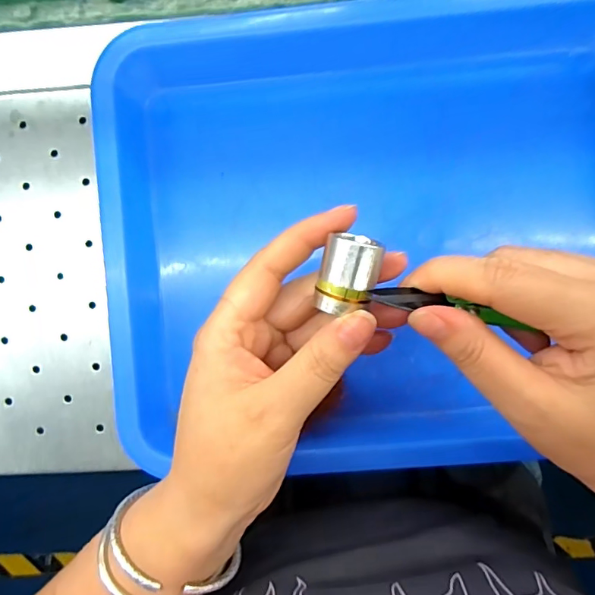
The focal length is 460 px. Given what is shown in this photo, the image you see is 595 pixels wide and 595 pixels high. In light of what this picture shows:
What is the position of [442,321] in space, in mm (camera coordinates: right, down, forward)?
(53, 9, 172)

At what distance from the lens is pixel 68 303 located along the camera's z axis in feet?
0.948

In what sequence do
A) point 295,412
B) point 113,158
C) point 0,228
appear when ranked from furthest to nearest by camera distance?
point 0,228, point 113,158, point 295,412

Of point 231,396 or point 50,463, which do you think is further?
point 50,463

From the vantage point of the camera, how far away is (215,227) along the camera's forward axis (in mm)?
289

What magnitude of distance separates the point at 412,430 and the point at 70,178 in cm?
26.6

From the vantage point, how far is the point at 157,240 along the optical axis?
283 mm

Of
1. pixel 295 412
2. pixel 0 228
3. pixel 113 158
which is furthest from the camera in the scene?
pixel 0 228

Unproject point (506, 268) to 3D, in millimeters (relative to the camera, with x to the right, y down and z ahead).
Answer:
(74, -10, 168)

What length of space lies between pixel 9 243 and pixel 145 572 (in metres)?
0.217

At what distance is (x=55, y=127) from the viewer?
0.289 m

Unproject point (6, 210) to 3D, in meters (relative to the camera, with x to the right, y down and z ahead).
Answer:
(-0.190, -0.056, 0.290)

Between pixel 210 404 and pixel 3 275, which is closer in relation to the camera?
pixel 210 404

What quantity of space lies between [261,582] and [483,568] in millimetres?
110

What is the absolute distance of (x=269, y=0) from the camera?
0.303m

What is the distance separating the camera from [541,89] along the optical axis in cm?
28.5

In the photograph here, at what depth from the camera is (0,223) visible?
289mm

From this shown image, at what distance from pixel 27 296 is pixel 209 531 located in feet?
0.654

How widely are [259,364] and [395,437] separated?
13.0 centimetres

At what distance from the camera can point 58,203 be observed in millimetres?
290

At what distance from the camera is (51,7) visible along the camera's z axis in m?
0.298

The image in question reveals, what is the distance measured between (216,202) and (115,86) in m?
0.085

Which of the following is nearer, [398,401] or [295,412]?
[295,412]
